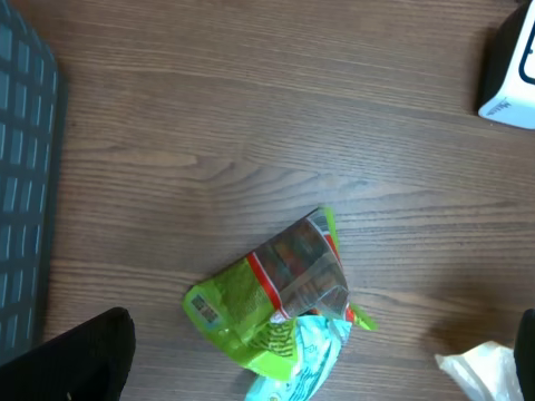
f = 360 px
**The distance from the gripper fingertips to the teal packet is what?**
about 26.2 centimetres

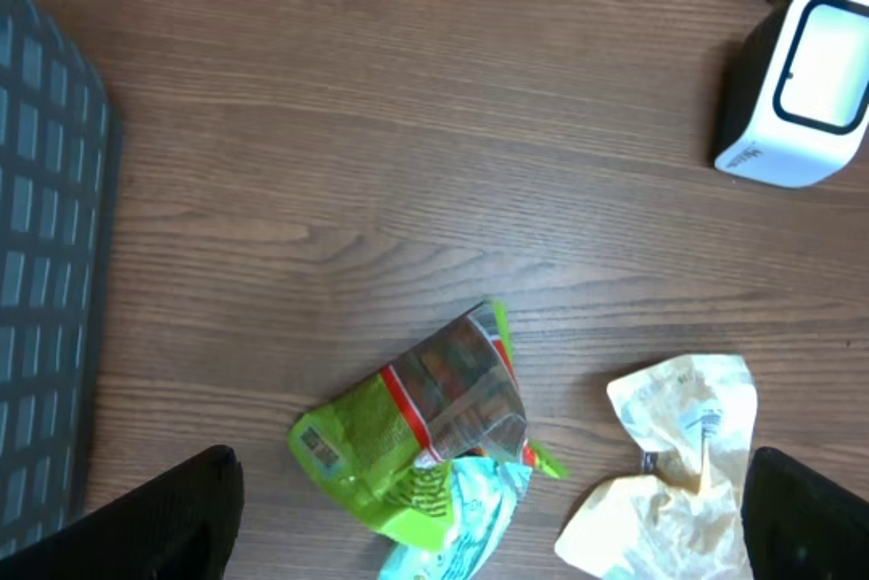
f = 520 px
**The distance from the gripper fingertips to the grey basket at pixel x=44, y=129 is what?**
about 31.6 centimetres

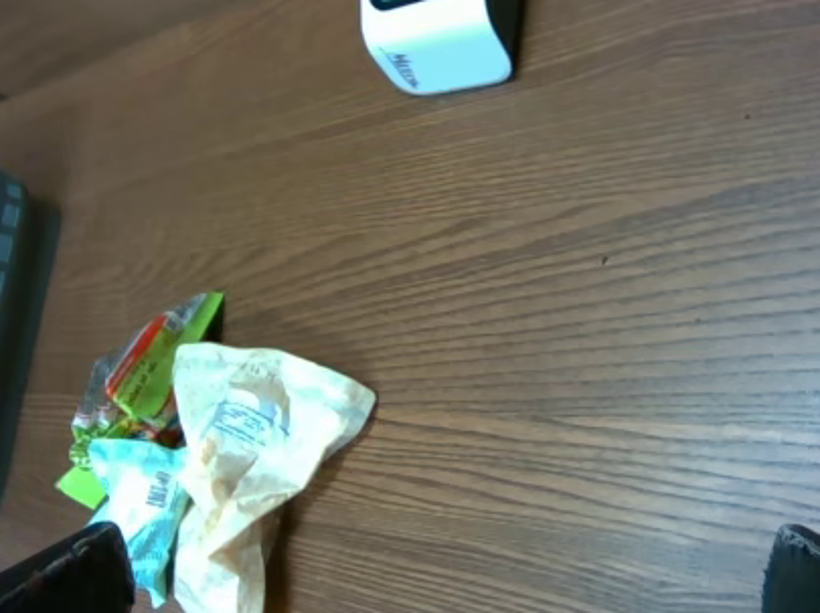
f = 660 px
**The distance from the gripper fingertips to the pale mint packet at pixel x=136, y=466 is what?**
about 39.7 centimetres

